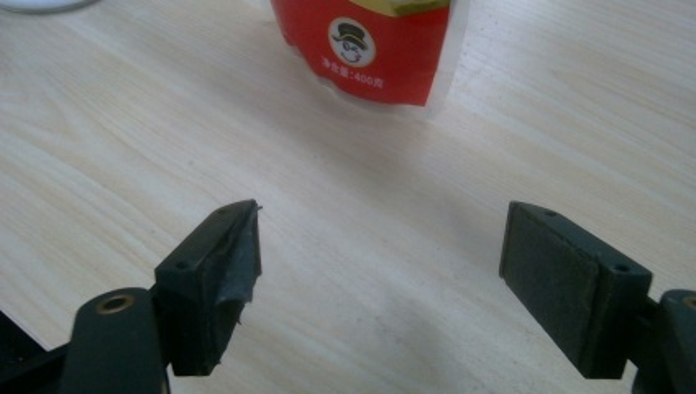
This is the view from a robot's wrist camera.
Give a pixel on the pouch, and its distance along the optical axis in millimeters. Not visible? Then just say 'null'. [378, 50], 144 mm
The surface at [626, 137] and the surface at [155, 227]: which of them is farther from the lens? The surface at [626, 137].
